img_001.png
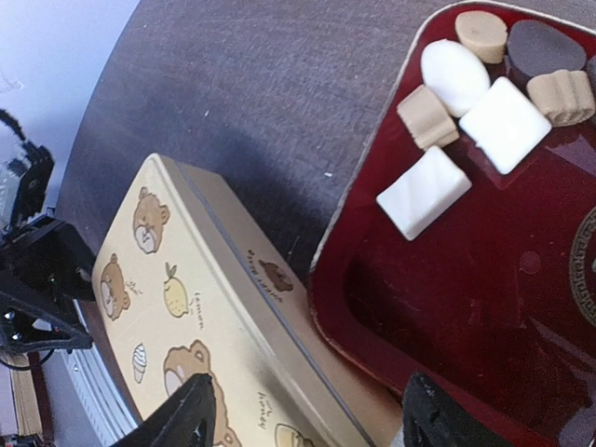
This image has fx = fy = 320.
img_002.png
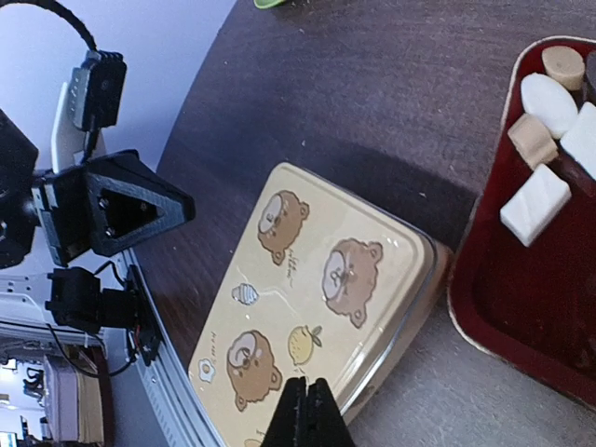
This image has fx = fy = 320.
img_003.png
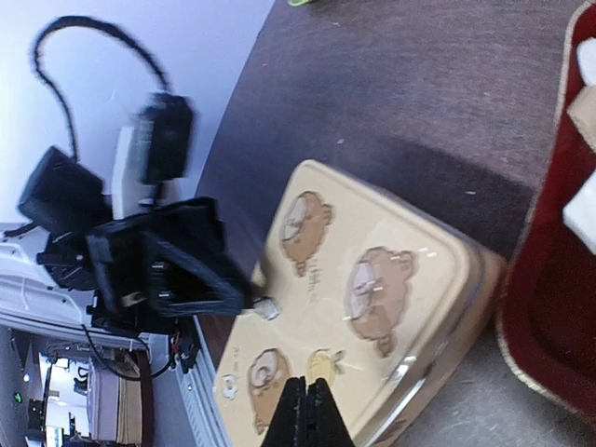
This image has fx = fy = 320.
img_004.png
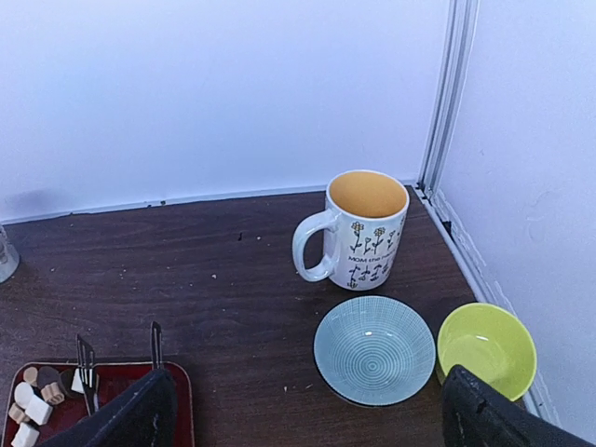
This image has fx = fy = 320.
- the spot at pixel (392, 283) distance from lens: 38 centimetres
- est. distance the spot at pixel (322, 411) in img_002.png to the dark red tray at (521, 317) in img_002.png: 12 centimetres
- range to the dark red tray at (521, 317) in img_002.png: 12 centimetres
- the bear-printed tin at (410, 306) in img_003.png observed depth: 10 centimetres
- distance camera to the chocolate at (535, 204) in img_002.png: 12 centimetres
